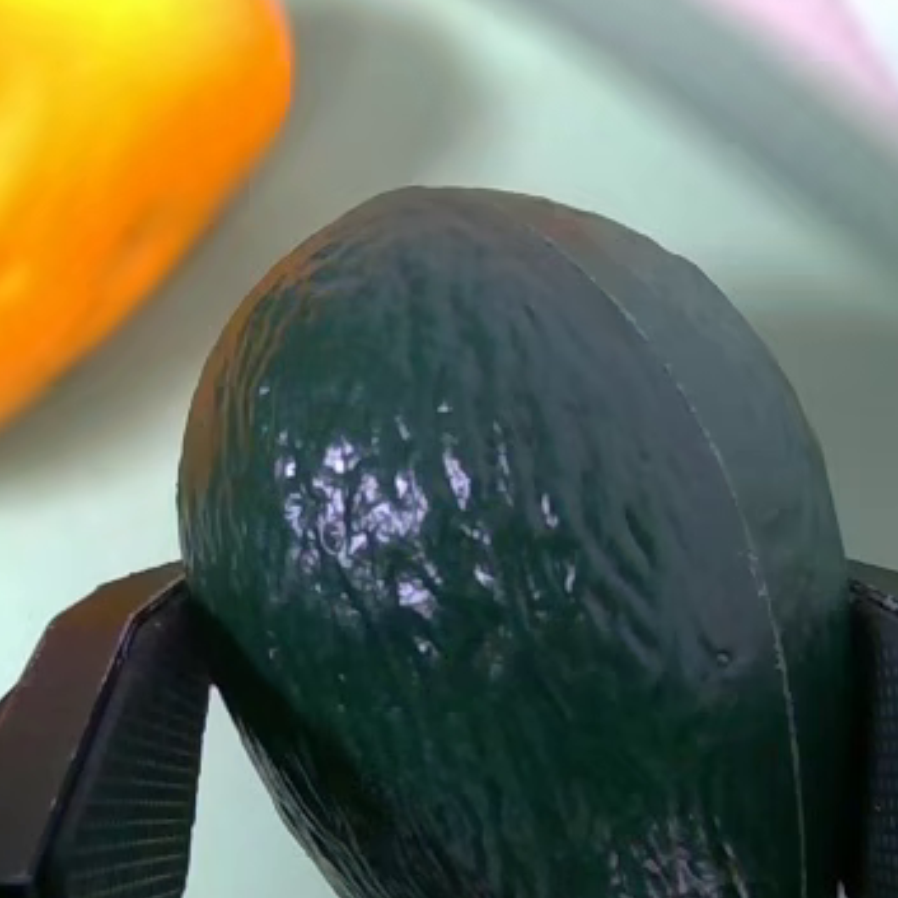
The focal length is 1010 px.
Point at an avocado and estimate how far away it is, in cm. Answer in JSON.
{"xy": [510, 540], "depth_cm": 6.9}
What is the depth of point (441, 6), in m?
0.14
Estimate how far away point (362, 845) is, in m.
0.08
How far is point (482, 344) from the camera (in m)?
0.07
